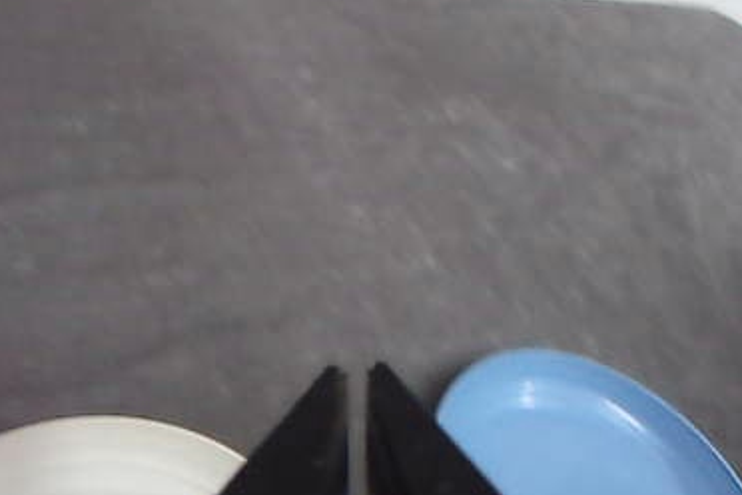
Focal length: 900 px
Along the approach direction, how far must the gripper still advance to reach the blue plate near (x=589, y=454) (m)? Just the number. 0.324
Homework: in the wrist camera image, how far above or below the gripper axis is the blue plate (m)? 0.259 down
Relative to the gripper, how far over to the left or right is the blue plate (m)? 0.131 to the right
